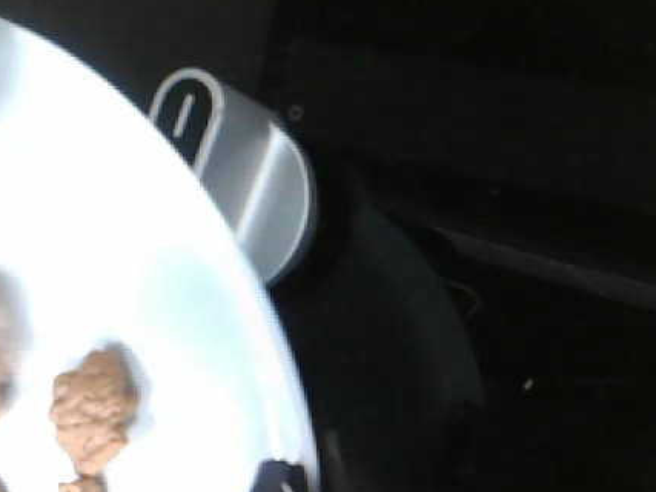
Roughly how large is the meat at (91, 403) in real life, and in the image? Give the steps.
Physical size ~ 1.7 cm
Edge pixels: (70, 372), (122, 448)
Size in the image = sqrt((122 - 70)**2 + (448 - 372)**2) = 92 px
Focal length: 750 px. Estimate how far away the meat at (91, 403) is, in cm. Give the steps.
Distance from the camera = focal length * physical size / size in the image = 750 * 1.7 / 92 = 13.9 cm
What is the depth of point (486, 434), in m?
0.16
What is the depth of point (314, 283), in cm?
17.5
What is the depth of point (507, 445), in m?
0.15
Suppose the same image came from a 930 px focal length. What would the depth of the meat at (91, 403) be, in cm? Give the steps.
Distance from the camera = focal length * physical size / size in the image = 930 * 1.7 / 92 = 17.2 cm
